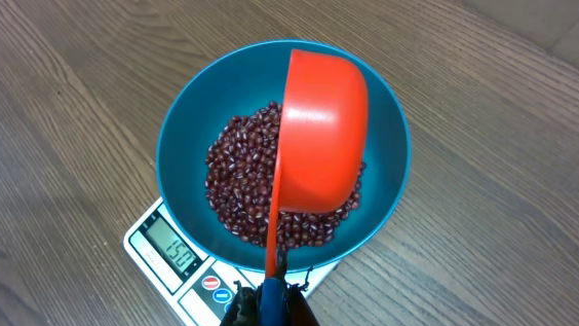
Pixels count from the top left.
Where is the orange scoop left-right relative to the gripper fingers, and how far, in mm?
Right by 16 mm

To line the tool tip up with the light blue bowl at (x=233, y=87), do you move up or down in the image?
Up

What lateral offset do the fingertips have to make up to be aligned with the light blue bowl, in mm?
Left by 39 mm

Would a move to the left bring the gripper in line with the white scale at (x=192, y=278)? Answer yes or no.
Yes

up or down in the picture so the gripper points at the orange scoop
Up

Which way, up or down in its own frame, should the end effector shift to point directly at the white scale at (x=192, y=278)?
Down

